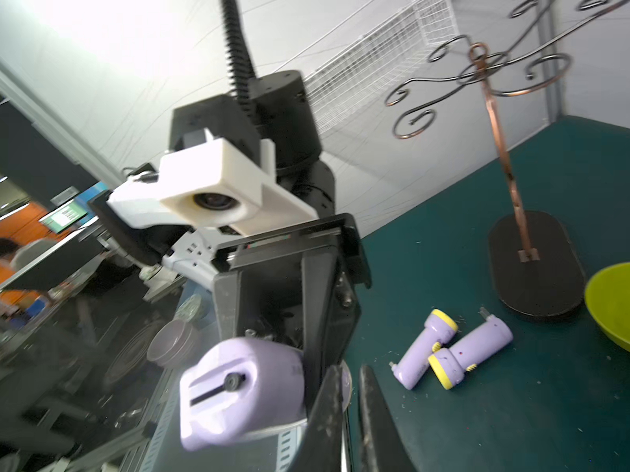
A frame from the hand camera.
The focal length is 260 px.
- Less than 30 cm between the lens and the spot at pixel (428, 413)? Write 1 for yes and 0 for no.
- 0
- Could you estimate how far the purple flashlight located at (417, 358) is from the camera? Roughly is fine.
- approx. 40 cm
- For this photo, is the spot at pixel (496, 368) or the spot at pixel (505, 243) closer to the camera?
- the spot at pixel (496, 368)
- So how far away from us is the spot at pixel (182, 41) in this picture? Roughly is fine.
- approx. 59 cm
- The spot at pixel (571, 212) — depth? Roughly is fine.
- approx. 44 cm
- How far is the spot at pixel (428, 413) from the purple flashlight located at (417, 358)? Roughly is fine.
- approx. 7 cm
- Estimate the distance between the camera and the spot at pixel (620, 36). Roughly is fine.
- approx. 43 cm
